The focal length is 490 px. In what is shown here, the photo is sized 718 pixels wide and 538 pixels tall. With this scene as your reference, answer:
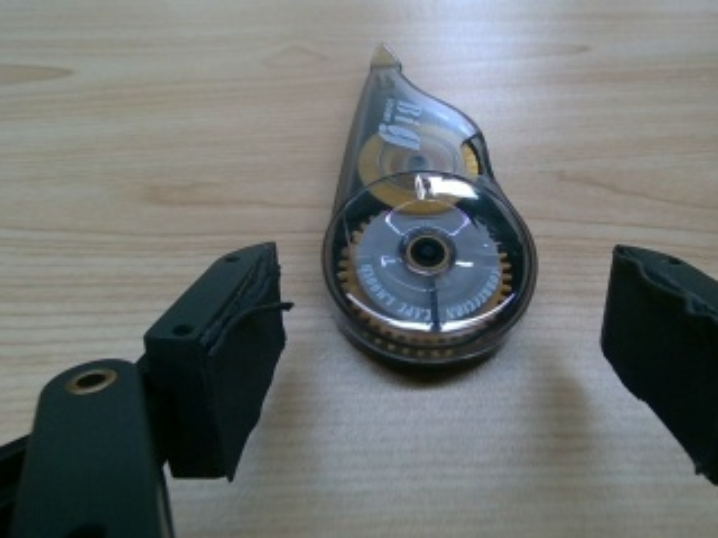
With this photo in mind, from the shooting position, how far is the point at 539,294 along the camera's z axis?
11.8 centimetres

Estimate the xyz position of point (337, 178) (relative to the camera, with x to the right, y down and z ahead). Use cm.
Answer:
(-0.6, -2.6, 13.8)

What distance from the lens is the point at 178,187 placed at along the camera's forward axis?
0.138 m

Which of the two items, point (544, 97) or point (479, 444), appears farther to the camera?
point (544, 97)

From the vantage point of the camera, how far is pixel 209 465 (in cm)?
6.9

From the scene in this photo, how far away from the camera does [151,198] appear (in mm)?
137

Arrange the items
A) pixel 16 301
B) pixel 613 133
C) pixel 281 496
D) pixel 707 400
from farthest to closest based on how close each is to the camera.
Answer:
pixel 613 133 > pixel 16 301 > pixel 281 496 > pixel 707 400

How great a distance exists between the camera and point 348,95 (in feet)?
0.509

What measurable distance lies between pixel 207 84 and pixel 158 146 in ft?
0.095

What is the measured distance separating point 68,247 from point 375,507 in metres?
0.099

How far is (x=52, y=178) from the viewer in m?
0.141

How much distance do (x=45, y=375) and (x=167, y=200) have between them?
5.1cm

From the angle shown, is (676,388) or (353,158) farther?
(353,158)

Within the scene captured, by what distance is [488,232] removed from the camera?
0.363 feet

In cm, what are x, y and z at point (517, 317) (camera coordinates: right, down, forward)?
(3.5, 1.1, 10.4)

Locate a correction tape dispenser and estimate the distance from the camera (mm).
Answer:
[425, 254], 107 mm

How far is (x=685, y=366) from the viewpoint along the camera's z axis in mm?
69

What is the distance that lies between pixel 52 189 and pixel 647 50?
194mm
